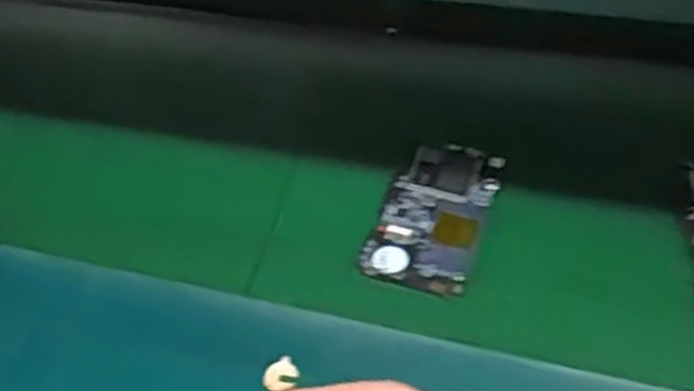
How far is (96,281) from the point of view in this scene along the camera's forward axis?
1.483 ft

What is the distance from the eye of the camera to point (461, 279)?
0.493m

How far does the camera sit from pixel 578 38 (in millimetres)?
760

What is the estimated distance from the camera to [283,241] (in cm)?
52.4

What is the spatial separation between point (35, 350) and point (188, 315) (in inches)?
3.45

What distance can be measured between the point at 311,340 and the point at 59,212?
0.232 metres

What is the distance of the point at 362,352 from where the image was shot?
438mm

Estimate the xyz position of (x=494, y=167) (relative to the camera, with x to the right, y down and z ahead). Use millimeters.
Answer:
(99, -20, 554)

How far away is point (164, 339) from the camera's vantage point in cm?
44.3

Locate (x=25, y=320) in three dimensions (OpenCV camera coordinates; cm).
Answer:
(-18.3, 7.2, 44.1)

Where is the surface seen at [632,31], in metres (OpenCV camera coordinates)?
(0.270, -0.157, 0.778)

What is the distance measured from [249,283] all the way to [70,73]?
0.386 m

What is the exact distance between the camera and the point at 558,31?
29.62 inches

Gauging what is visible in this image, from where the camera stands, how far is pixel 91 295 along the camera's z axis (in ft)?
1.473

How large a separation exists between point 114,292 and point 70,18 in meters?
0.402

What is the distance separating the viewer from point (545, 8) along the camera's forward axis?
0.746 metres

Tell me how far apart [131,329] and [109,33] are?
404 millimetres
